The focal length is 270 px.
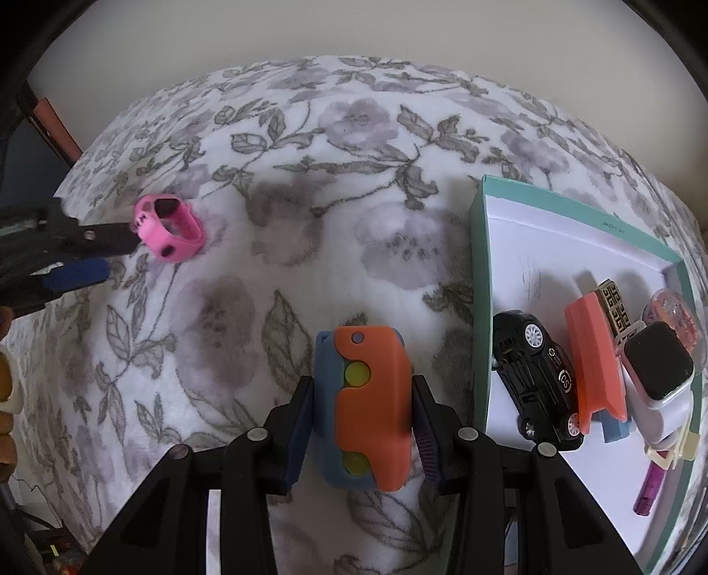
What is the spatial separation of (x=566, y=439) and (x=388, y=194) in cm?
16.4

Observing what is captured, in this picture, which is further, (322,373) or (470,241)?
(470,241)

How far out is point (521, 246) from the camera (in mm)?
140

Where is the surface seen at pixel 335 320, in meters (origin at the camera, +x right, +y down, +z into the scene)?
(-0.012, 0.004, 0.137)

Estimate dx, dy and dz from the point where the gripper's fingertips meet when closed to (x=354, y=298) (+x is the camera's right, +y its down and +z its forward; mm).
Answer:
(-3, -43, 10)

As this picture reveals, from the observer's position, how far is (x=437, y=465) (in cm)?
6.9

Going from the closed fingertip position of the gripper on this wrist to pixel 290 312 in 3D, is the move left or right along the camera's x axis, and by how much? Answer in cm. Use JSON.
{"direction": "left", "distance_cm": 3.7}

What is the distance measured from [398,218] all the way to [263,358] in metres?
0.109

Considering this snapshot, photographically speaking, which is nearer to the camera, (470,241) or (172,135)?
(470,241)

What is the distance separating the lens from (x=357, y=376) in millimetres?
107

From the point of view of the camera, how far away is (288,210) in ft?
0.524

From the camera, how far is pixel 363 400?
102 mm

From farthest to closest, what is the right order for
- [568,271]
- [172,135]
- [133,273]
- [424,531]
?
[172,135] > [133,273] > [568,271] > [424,531]

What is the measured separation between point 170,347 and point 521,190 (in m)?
0.228

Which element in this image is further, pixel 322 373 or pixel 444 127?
pixel 444 127

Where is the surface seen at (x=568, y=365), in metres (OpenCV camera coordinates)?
(0.090, 0.023, 0.090)

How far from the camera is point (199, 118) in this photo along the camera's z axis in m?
0.224

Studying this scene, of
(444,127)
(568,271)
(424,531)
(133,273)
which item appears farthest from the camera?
(444,127)

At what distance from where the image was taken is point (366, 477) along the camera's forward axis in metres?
0.095

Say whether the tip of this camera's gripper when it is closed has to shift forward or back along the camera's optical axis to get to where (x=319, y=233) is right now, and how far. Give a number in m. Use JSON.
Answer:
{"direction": "forward", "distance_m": 0.024}

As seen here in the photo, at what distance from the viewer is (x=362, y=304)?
5.45 inches

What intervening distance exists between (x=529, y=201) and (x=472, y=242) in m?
0.047

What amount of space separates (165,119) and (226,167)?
24.6cm

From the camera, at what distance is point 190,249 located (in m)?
0.144

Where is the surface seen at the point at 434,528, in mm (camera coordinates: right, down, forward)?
(38, 108, 100)

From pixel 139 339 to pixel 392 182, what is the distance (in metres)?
0.200

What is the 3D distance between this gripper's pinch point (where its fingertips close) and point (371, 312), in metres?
0.037
